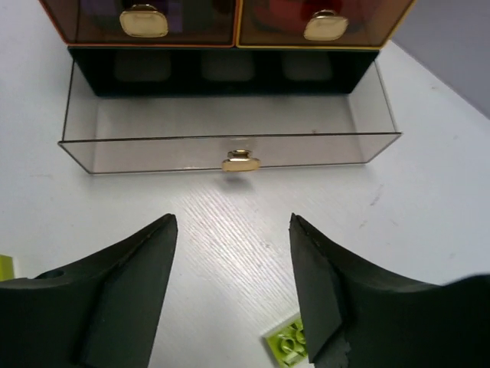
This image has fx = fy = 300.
how far apart the drawer at x=201, y=23 and the brass knob at x=240, y=161
Answer:
~13.3 cm.
The brass knob at x=240, y=161: how wide?
Answer:
~2.3 cm.
From where this photo was taken, how far away is the brass knob at x=240, y=161?
Answer:
~29.9 cm.
Along the viewing direction, how far away is the drawer at x=201, y=23?
Answer:
~27.6 cm.
